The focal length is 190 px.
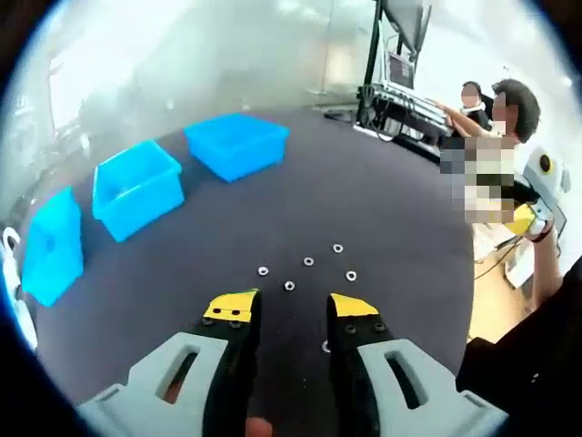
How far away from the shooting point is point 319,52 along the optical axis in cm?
66.5

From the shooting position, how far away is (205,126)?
0.31m

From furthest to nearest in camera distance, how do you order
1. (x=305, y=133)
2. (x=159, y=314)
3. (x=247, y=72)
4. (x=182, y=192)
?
(x=247, y=72) > (x=305, y=133) > (x=182, y=192) > (x=159, y=314)

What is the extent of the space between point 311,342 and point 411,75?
61.70 inches

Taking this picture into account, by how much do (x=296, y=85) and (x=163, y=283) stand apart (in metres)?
0.83

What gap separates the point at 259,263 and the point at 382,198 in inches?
7.80

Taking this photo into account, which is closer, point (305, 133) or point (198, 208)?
point (198, 208)

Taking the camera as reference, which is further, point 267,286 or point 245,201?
point 245,201

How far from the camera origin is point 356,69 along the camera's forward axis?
3.146ft

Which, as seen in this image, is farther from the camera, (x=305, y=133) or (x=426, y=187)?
(x=305, y=133)

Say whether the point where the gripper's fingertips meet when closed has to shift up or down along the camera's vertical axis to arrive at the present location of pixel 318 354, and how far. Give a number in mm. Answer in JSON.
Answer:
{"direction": "down", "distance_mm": 54}

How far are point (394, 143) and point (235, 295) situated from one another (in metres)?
0.55

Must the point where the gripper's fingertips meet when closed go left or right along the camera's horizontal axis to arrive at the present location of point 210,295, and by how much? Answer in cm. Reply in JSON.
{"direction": "left", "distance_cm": 6.7}

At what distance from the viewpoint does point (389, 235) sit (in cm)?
20.8

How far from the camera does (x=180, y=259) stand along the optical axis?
0.506 feet

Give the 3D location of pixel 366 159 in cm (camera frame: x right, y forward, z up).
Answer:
(13.9, 35.9, 9.9)

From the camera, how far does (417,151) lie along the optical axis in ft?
1.48

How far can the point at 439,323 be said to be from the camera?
4.84 inches

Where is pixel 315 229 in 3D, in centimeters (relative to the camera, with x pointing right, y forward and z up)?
(2.0, 20.4, -2.1)

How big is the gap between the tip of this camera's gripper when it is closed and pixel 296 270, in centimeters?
4.0

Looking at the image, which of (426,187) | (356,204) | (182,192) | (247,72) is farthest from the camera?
(247,72)

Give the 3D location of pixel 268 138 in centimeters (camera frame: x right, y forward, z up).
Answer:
(-3.9, 25.9, 10.0)

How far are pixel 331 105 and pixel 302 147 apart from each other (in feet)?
2.60

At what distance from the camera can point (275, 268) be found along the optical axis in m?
0.16

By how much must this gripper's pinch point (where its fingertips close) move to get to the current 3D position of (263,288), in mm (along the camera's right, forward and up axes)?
(-25, 24, -14)

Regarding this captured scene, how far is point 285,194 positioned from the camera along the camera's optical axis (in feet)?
0.80

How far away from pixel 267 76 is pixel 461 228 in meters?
0.72
